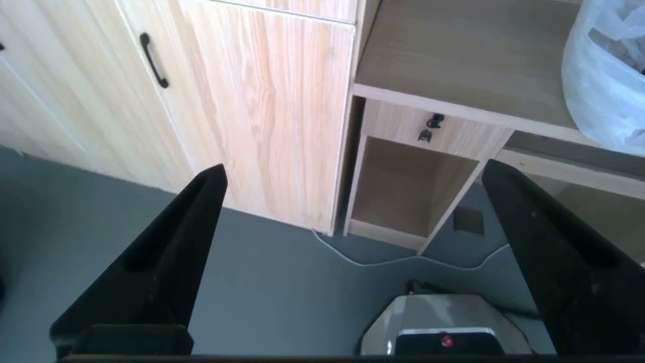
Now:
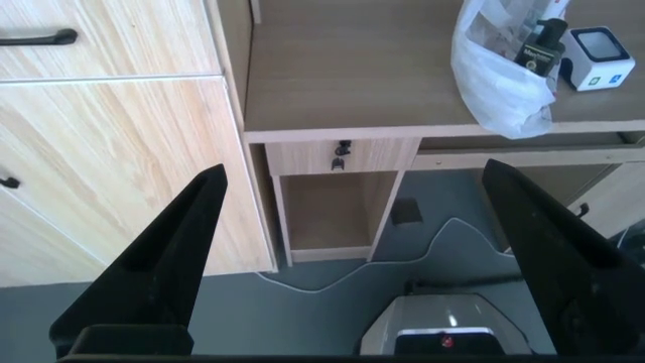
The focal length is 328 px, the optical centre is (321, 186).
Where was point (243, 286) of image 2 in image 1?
[298, 239]
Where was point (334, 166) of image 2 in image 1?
[420, 138]
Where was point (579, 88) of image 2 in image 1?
out of view
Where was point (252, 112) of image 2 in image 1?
[363, 69]
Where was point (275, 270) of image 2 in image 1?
[330, 234]
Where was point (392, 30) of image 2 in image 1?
[513, 28]
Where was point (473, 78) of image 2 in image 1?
[585, 82]
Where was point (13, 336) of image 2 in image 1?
[115, 217]
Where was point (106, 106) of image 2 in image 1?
[255, 32]
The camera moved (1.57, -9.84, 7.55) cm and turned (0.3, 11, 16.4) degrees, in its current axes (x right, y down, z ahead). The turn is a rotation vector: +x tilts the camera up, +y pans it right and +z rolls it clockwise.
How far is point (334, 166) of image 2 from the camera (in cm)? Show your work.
Match in image 1: (420, 138)
Lens distortion: small
Corrected for the turn = (420, 138) rotated by (-0.3, -11, -16.4) degrees = (339, 125)
Shift in y = 125 − 166 = -41 px
Pixels from centre = 125 − 186 = -61 px
Depth = (focal length × move down − pixels from centre × move ahead) / shift = (328 × (-9.84) − (-61) × 7.55) / (-41) = (-3227.52 − (-460.55)) / (-41) = -2766.97 / (-41) = 67.5 cm
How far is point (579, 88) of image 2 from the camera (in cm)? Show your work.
Match in image 1: out of view, so can't triangulate
Depth by eye ≈ 63.2 cm
